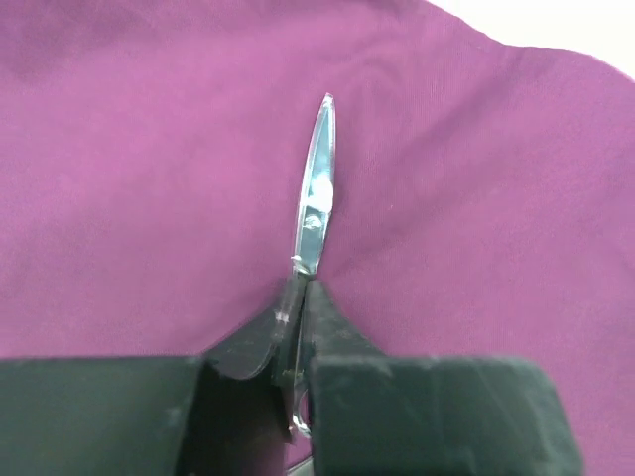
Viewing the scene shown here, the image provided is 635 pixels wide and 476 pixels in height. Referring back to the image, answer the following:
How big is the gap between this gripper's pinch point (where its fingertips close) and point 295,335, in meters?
0.034

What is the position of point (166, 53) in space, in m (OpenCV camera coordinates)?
(-0.056, -0.070, 0.140)

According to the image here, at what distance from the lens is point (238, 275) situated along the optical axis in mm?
152

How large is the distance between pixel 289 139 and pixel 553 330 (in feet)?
0.436

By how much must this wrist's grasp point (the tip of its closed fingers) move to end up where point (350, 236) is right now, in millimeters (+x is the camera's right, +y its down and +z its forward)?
(17, -19, -1)

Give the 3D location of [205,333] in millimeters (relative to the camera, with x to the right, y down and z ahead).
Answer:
(-45, 36, 153)

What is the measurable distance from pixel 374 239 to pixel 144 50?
0.110m

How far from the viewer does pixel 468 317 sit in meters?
0.158

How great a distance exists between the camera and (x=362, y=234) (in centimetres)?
14.9

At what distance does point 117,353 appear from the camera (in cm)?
15.1

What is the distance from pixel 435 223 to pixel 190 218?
95 mm

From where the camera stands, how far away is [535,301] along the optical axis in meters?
0.158

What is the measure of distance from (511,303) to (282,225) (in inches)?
3.88

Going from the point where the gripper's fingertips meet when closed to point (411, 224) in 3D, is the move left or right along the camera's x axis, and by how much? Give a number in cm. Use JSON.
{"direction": "right", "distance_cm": 4.2}

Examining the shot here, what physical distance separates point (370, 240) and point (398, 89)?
0.193 ft

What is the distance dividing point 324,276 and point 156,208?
0.069 metres

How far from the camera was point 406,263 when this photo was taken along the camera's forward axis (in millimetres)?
155

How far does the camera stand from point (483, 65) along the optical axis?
5.87 inches

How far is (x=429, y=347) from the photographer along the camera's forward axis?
6.23 inches

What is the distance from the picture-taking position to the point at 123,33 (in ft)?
0.454

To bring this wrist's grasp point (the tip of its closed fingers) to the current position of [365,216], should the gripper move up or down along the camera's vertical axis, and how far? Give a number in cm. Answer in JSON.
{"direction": "up", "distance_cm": 2.7}

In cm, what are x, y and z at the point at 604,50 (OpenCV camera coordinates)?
(11.3, -7.7, 15.2)
